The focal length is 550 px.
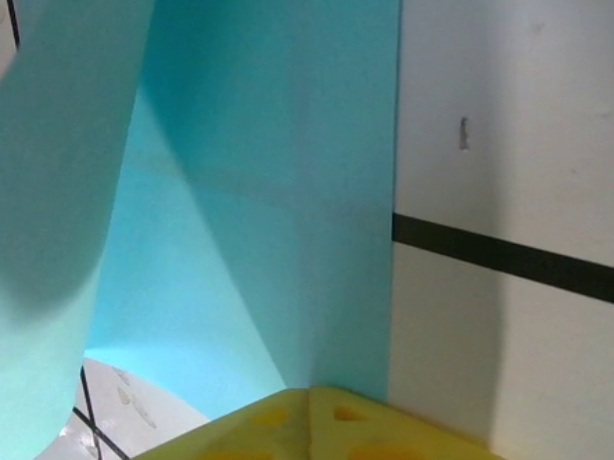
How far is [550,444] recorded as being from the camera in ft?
0.22

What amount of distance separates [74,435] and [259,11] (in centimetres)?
18.3

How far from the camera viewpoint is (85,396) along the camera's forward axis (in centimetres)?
18.0

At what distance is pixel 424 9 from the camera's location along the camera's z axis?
0.200 ft

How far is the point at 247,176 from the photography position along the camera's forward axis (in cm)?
9.1

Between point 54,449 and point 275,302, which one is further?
point 54,449

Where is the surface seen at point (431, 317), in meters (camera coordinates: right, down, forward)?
(0.017, 0.012, 0.073)

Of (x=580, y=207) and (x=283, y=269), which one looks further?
(x=283, y=269)

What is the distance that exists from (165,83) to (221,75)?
0.64 inches

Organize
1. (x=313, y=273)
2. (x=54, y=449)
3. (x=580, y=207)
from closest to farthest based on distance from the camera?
(x=580, y=207) → (x=313, y=273) → (x=54, y=449)

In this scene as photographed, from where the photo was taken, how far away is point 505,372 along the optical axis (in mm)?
68

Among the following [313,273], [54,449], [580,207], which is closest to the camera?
[580,207]

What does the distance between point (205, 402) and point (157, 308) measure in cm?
2.4

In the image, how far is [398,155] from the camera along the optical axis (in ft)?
0.23

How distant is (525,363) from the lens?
2.59 inches

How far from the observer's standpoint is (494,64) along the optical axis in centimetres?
5.8

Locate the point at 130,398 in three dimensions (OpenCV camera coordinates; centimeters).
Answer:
(-4.9, 4.7, 15.3)

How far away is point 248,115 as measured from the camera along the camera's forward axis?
8.6 centimetres

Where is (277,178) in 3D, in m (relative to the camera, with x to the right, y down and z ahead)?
(-0.005, -0.008, 0.086)

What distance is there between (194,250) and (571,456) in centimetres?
7.2

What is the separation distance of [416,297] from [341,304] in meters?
0.01

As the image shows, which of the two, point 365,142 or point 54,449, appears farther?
point 54,449
